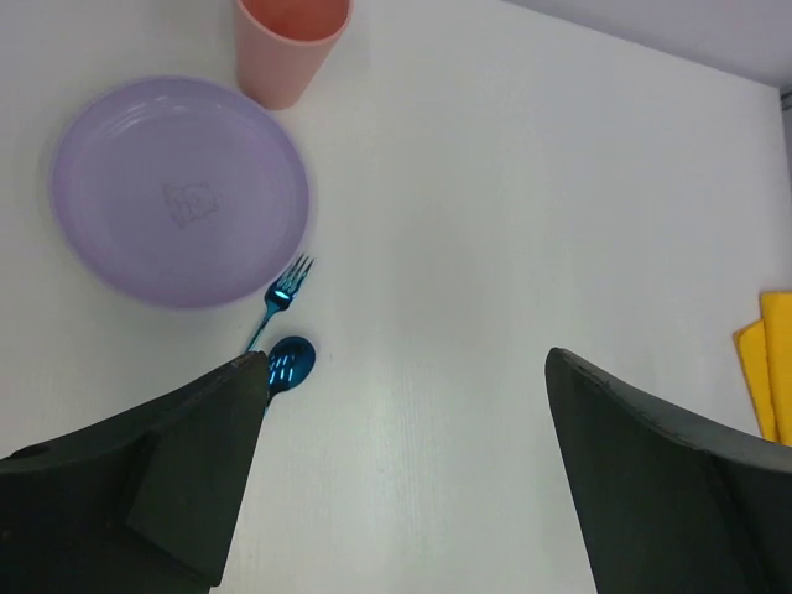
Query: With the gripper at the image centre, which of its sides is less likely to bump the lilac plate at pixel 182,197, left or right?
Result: right
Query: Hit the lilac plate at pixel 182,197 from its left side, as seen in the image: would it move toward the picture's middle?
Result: yes
